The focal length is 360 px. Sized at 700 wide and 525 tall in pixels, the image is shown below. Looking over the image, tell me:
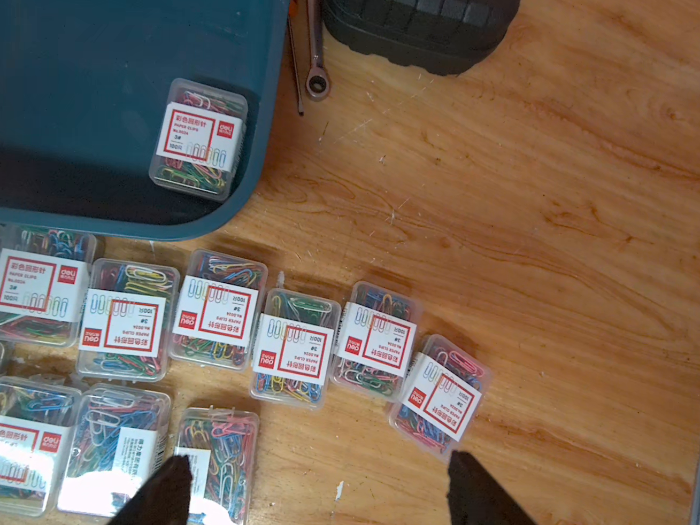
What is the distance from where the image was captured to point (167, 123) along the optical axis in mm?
229

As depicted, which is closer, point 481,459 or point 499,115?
point 481,459

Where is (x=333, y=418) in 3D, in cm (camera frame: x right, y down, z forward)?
(-1.3, 10.7, 26.2)

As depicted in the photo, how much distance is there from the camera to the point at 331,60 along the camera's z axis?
0.293 m

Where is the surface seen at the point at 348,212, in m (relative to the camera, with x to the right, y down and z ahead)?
(-0.003, -0.036, 0.282)

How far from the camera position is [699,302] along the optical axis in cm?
34.5

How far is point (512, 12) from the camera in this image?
0.259 metres

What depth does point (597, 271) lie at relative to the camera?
1.067ft

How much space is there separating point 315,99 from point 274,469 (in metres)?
0.260

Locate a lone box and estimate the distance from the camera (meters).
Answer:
(199, 139), 0.232 meters

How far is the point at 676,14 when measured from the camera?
0.375m

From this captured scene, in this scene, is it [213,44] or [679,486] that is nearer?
[213,44]

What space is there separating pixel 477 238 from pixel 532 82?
0.468 feet

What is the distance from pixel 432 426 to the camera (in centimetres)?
25.4

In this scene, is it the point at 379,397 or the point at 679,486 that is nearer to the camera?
the point at 379,397

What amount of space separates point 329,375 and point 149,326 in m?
0.121

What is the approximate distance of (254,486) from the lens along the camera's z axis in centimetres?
24.5

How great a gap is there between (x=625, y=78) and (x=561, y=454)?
31.6cm
